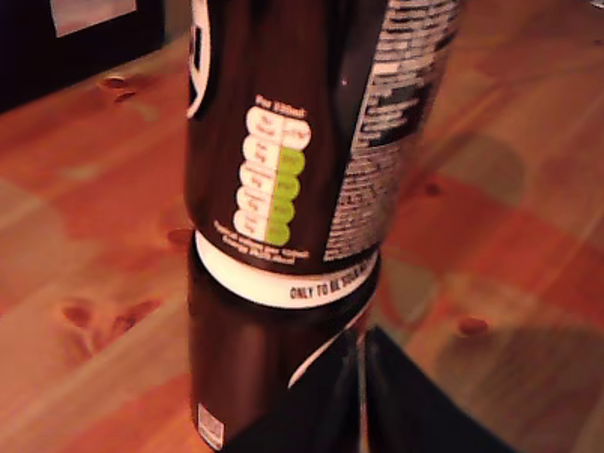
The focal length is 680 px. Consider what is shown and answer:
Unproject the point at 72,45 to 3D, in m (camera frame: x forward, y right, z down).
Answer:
(0.428, -0.142, -0.113)

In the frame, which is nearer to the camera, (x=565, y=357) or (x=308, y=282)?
(x=308, y=282)

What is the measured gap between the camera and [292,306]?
0.662ft

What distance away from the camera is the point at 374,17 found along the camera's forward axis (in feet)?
0.437

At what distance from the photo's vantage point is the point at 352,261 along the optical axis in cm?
19.2

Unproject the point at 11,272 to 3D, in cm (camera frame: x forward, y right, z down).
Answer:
(33.3, -13.8, 2.1)

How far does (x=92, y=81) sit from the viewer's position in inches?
17.72

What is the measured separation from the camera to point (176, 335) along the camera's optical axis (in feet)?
1.039

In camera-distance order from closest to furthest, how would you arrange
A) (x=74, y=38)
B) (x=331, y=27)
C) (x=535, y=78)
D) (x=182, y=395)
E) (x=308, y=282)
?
1. (x=331, y=27)
2. (x=308, y=282)
3. (x=182, y=395)
4. (x=74, y=38)
5. (x=535, y=78)

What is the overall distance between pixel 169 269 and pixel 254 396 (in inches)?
4.96

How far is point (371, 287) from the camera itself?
21.9cm

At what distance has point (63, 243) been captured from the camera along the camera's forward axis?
0.350 meters

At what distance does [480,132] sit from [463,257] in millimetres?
123

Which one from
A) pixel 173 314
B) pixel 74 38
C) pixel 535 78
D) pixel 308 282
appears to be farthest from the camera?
pixel 535 78

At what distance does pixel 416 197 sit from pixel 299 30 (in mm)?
277

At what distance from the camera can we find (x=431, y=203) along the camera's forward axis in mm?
401

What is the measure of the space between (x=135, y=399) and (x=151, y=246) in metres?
0.088

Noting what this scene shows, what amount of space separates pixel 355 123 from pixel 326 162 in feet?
0.041

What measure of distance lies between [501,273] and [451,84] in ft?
0.617

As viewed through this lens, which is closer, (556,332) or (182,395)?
(182,395)

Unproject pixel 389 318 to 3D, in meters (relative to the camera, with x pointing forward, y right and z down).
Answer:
(0.336, 0.043, 0.046)

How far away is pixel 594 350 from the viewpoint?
33.6cm

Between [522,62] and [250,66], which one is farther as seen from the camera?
[522,62]
